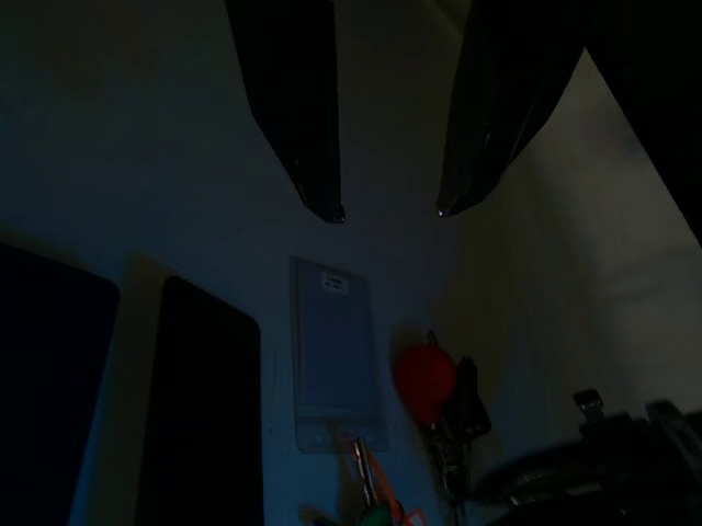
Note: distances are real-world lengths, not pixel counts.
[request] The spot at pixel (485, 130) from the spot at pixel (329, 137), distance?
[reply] Around 2.8 centimeters.
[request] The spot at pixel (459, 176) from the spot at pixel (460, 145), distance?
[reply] Around 0.7 centimeters.
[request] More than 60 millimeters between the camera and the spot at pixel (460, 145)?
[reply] Yes.
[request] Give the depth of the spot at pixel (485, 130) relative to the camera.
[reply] Around 7.9 centimeters.
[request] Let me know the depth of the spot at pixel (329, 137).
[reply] Around 7.9 centimeters.
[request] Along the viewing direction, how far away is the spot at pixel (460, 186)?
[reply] Around 9.4 centimeters.
